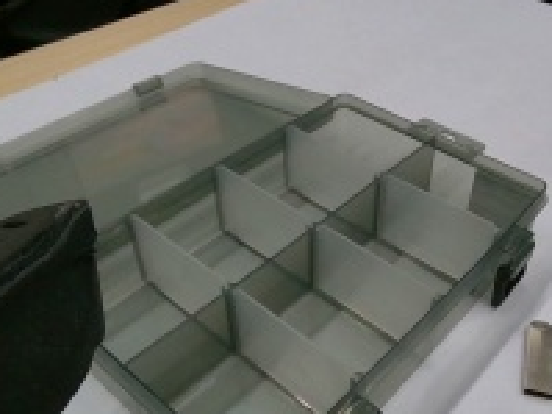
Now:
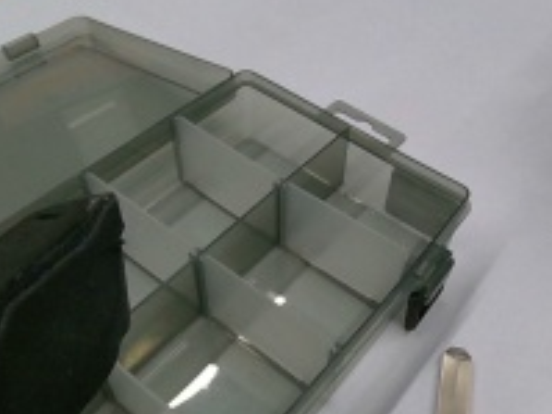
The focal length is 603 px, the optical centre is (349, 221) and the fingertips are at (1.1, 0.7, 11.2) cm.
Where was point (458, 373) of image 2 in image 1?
[542, 341]
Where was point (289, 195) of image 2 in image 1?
[389, 186]
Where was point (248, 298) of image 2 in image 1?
[360, 264]
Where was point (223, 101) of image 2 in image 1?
[322, 121]
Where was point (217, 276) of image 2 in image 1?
[332, 245]
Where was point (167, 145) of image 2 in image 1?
[277, 156]
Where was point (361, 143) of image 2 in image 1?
[447, 149]
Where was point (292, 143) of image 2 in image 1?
[384, 152]
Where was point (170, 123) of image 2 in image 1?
[281, 135]
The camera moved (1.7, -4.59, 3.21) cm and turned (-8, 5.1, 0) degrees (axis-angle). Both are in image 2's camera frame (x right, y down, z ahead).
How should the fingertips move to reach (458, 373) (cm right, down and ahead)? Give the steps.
Same point in image 1: (542, 341)
Lens distortion: small
Without the rotation = (542, 341) rotated by (8, -5.1, 0) degrees = (481, 253)
Disparity in y = 253 - 373 = -120 px
Pixels from centre = 253 - 221 = 32 px
Depth = (focal length * move down - pixels from centre * move ahead) / disparity = (603 * (-4.59) - 32 * 3.21) / (-120) = (-2767.77 - 102.72) / (-120) = -2870.49 / (-120) = 23.9 cm
Right of the camera = (x - centre x) * depth / focal length = (458 - 349) * 23.9 / 603 = 4.3 cm
Down from the camera = (y - centre y) * depth / focal length = (373 - 221) * 23.9 / 603 = 6.0 cm
From the fingertips = (right, down, depth) - fingertips = (4.3, 6.0, 23.9) - (1.1, 0.7, 11.2) = (3.2, 5.3, 12.7) cm
Between the fingers? no
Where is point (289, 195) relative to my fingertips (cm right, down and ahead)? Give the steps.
Same point in image 1: (389, 186)
Lens distortion: small
Without the rotation = (389, 186) rotated by (8, -5.1, 0) degrees = (335, 100)
Disparity in y = 100 - 195 = -95 px
Pixels from centre = 100 - 221 = -121 px
Depth = (focal length * move down - pixels from centre * move ahead) / disparity = (603 * (-4.59) - (-121) * 3.21) / (-95) = (-2767.77 - (-388.41)) / (-95) = -2379.36 / (-95) = 25.0 cm
Right of the camera = (x - centre x) * depth / focal length = (289 - 349) * 25.0 / 603 = -2.5 cm
Down from the camera = (y - centre y) * depth / focal length = (195 - 221) * 25.0 / 603 = -1.1 cm
From the fingertips = (right, down, depth) - fingertips = (-2.5, -1.1, 25.0) - (1.1, 0.7, 11.2) = (-3.6, -1.8, 13.8) cm
Between the fingers? no
